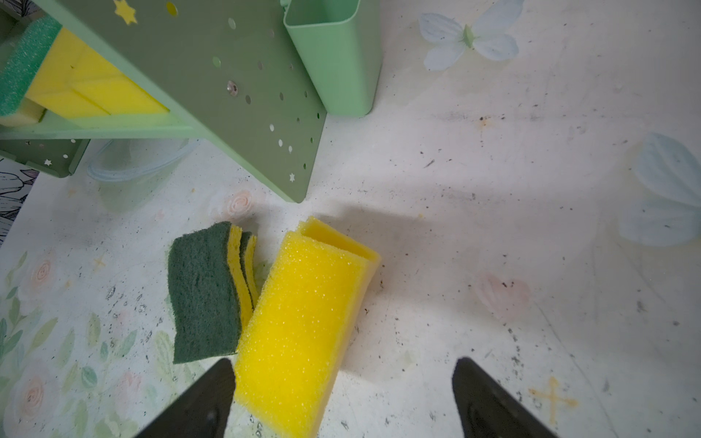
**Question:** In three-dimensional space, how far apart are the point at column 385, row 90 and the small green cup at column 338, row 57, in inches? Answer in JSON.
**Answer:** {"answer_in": 3.5}

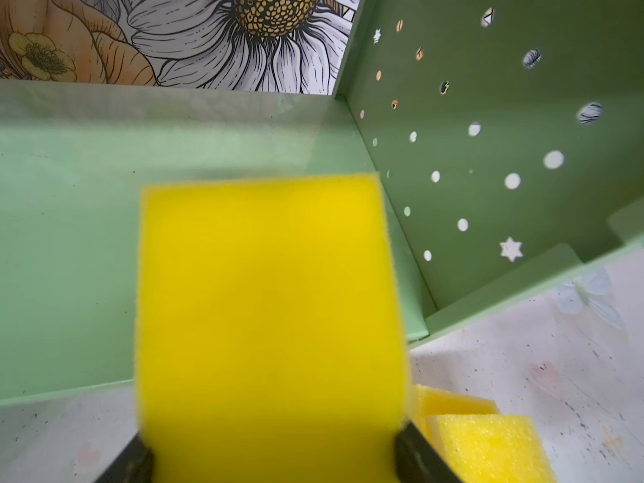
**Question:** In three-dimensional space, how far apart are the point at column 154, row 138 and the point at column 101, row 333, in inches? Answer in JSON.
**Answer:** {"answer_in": 4.7}

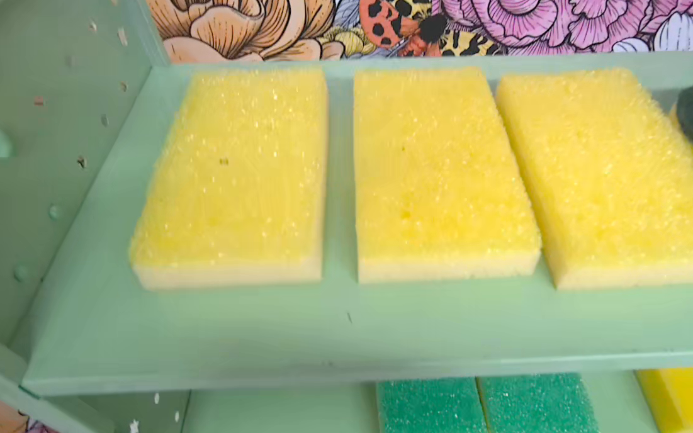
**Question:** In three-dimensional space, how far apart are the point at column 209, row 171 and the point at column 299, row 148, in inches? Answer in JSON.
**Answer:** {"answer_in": 1.5}

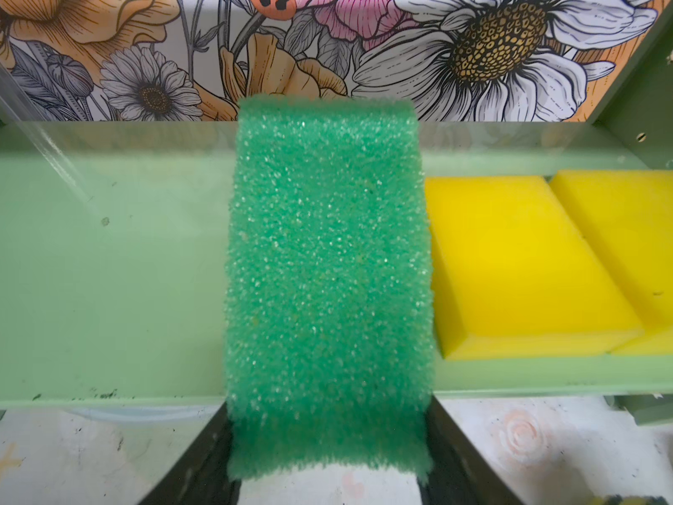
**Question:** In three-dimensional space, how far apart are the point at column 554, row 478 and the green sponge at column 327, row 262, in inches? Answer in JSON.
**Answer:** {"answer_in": 9.8}

